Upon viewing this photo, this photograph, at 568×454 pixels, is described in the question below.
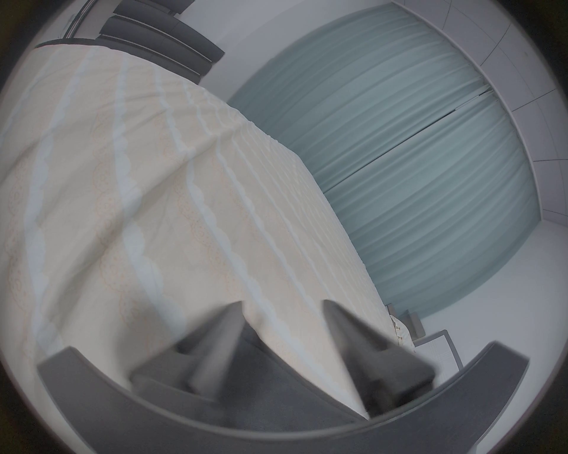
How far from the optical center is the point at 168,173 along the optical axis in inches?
4.87

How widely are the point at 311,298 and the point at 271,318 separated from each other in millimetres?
102

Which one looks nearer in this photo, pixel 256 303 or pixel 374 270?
pixel 256 303

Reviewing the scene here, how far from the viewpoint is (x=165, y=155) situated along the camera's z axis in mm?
129

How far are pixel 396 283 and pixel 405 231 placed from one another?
513mm

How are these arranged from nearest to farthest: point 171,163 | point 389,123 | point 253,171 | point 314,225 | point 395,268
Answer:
point 171,163, point 253,171, point 314,225, point 389,123, point 395,268

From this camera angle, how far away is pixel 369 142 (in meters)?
1.093

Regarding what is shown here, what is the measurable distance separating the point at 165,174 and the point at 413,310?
211.7 cm

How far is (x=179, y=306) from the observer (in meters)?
0.085

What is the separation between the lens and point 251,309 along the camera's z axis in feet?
0.435

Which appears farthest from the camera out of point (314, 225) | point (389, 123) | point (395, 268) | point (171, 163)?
point (395, 268)

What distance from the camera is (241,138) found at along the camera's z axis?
0.337 metres

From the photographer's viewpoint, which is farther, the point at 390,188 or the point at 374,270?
the point at 374,270

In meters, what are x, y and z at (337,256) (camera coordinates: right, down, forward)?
(0.176, 0.095, 0.481)

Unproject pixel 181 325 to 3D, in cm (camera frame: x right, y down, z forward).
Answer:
(-6.7, 6.5, 7.9)

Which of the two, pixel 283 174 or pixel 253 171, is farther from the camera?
pixel 283 174

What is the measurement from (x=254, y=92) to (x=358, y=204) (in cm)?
164.3

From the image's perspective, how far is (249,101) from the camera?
143.0cm

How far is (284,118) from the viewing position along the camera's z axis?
1331 millimetres

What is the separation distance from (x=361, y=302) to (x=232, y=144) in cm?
58.9

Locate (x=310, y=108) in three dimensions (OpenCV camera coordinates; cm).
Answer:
(25.9, -111.6, 121.7)

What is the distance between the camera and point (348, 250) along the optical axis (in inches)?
27.31

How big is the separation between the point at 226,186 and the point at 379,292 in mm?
1653
